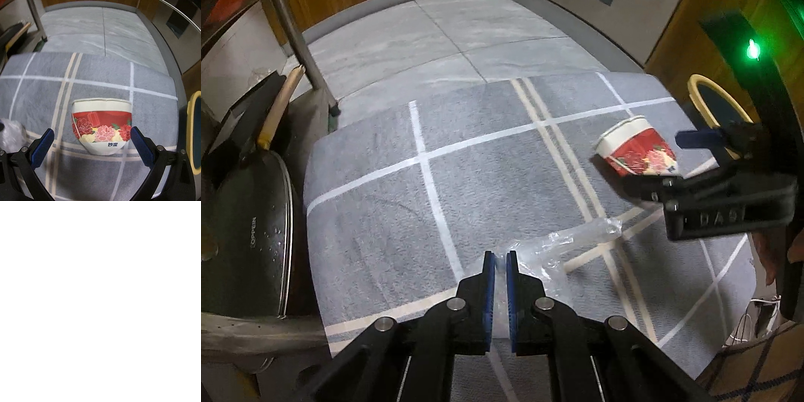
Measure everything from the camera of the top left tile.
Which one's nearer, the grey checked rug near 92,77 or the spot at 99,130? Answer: The spot at 99,130
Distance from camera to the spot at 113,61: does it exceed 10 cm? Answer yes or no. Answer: Yes
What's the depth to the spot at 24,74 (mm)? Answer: 167 mm
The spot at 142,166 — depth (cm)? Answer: 13.7 cm
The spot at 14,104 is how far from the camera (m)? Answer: 0.145 m
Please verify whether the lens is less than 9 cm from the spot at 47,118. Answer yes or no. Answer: No
